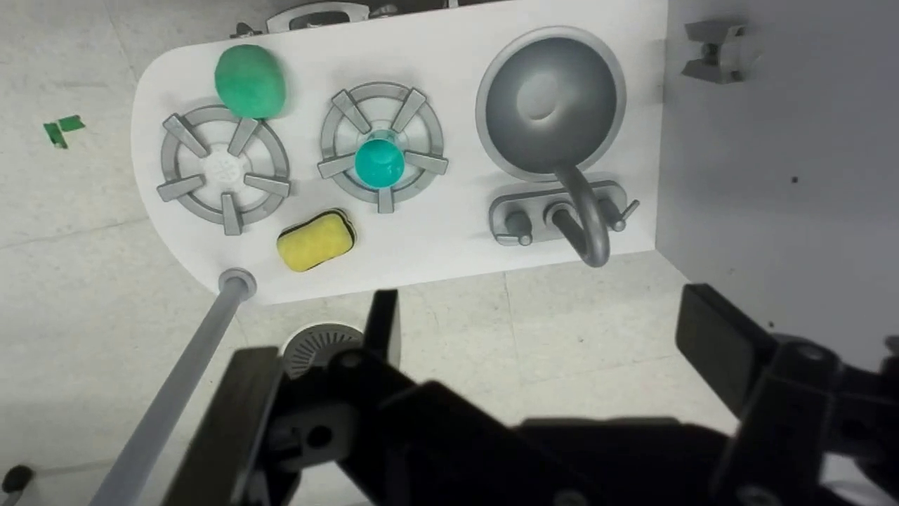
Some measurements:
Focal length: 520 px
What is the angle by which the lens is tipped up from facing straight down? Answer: 25 degrees
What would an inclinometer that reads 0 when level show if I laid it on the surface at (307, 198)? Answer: 0 degrees
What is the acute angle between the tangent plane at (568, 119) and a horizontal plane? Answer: 29 degrees
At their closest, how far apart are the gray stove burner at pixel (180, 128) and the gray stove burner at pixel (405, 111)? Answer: 36 millimeters
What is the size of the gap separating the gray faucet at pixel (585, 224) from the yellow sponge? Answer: 210 millimeters
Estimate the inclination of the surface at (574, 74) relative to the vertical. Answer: 63 degrees
